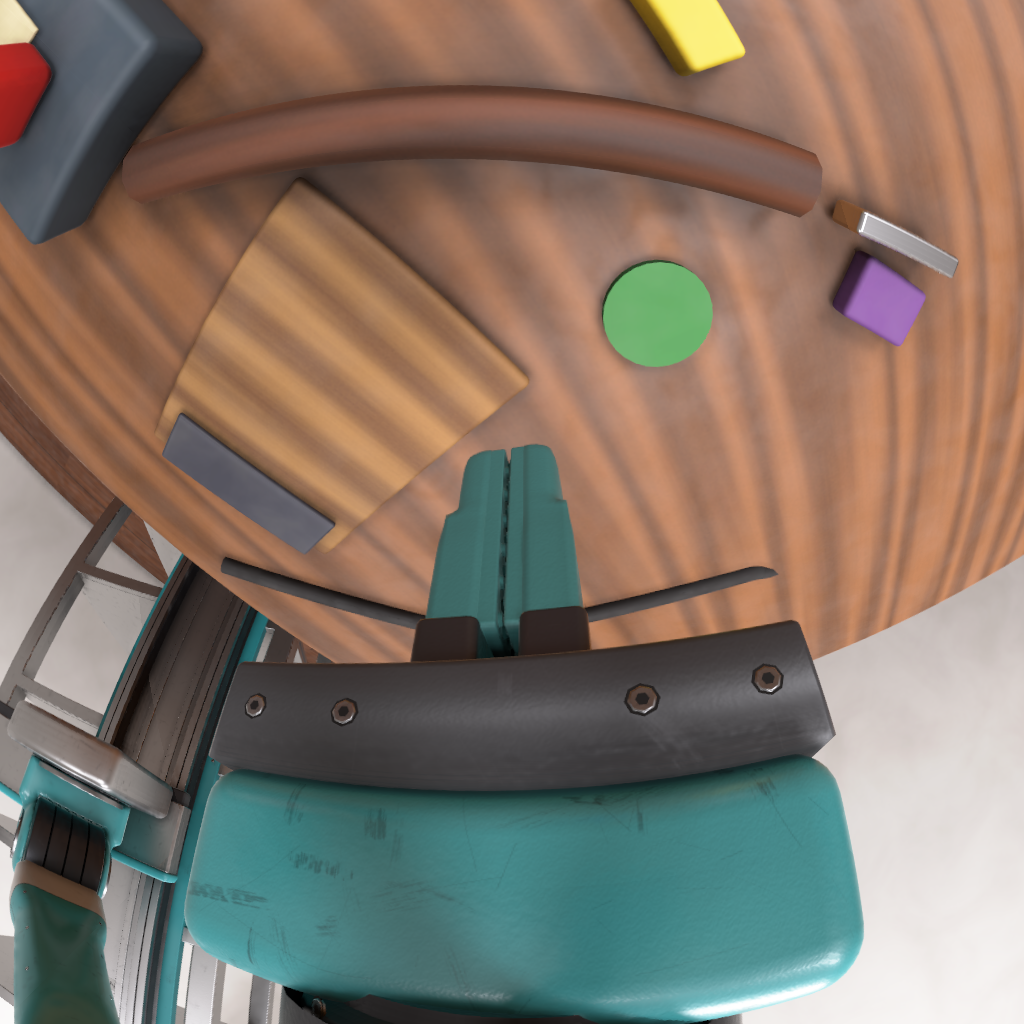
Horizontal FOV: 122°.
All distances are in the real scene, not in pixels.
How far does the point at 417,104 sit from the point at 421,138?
15 mm

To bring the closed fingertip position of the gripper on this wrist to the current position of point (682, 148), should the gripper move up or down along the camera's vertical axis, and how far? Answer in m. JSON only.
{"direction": "up", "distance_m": 0.144}

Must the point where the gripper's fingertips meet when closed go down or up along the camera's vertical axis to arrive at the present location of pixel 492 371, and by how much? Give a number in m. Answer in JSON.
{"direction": "up", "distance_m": 0.074}

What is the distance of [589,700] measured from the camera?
0.060 metres

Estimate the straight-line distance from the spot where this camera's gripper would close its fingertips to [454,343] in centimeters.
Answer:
14.4

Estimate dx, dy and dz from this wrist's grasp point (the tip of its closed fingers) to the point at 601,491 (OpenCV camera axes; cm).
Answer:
(5.8, -1.1, 18.8)

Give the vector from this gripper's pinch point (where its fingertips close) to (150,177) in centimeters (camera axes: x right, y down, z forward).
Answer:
(-17.6, -15.8, 1.1)

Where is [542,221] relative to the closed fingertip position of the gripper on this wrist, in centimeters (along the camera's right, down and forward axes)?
(1.2, -13.8, 7.1)

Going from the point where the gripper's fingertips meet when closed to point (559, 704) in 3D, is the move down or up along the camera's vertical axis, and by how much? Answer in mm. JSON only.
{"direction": "down", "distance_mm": 28}

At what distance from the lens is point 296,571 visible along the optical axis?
391 mm

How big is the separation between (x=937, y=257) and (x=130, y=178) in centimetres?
41.3

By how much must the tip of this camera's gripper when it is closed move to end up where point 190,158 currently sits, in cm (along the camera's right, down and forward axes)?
(-14.8, -15.8, 0.9)

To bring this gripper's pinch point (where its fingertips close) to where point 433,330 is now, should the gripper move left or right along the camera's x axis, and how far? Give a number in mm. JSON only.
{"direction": "left", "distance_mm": 44}

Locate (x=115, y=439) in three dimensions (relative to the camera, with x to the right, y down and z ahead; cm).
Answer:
(-32.0, -5.9, 29.1)

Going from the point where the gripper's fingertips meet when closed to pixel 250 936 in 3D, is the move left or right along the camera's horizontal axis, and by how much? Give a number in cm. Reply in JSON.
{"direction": "left", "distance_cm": 3.7}

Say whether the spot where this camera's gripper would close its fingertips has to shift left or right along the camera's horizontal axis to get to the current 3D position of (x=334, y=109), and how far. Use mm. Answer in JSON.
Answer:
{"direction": "left", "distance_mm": 75}

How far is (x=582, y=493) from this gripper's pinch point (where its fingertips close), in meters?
0.196

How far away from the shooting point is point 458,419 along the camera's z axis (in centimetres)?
27.4

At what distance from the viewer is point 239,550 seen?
14.77 inches
